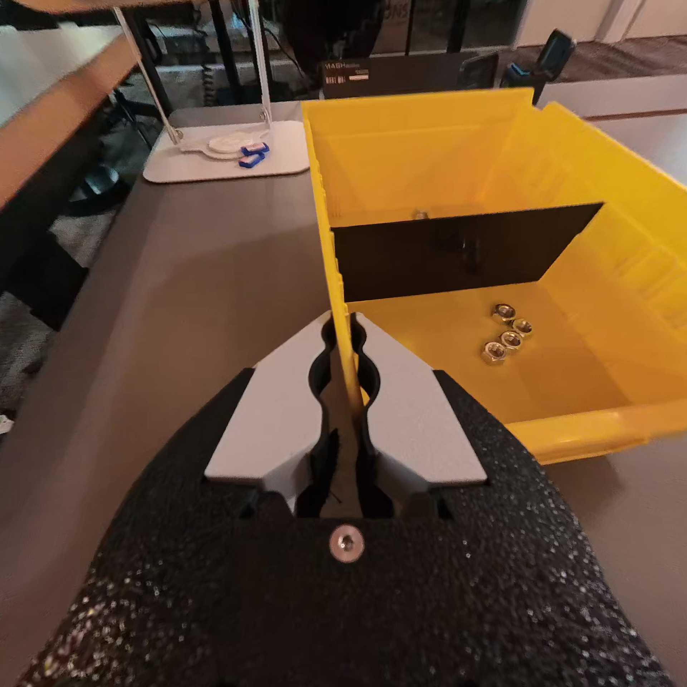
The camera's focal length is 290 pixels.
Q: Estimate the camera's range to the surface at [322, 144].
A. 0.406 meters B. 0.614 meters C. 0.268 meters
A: C. 0.268 meters
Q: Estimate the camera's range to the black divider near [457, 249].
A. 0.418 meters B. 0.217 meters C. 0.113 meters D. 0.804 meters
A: B. 0.217 meters
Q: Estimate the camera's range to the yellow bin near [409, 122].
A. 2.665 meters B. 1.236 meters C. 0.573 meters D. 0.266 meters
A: D. 0.266 meters
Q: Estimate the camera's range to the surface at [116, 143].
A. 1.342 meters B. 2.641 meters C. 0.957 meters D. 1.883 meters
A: D. 1.883 meters
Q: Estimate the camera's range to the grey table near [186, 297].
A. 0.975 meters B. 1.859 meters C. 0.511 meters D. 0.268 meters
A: D. 0.268 meters
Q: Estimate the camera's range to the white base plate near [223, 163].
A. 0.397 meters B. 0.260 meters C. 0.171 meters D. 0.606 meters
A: A. 0.397 meters
